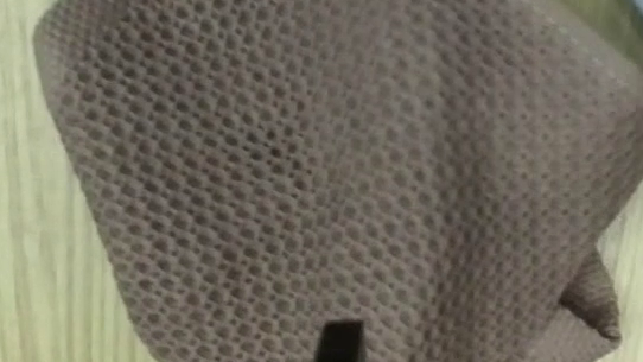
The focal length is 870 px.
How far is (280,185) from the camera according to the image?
0.819ft

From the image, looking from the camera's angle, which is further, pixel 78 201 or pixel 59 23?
pixel 78 201

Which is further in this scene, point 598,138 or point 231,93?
point 231,93

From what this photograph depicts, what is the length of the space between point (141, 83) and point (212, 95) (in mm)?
20

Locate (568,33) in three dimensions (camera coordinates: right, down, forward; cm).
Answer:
(6.6, -3.9, 22.8)

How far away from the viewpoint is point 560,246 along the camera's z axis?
240 millimetres

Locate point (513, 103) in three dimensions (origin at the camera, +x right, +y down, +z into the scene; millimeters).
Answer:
(51, -21, 230)

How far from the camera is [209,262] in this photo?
0.248m

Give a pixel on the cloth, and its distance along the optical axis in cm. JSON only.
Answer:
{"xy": [355, 109], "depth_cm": 23.7}

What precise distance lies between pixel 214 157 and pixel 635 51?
12.7cm

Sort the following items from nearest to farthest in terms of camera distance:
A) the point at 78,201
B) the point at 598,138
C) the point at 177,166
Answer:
the point at 598,138 → the point at 177,166 → the point at 78,201

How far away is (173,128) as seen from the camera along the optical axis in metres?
0.254

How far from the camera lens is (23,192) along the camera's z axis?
30.3 centimetres

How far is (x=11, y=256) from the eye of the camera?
31.0cm

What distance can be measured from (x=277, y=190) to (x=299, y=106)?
25 mm

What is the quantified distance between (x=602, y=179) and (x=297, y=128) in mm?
87

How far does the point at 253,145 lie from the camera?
0.831ft

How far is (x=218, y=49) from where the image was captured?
0.859 ft
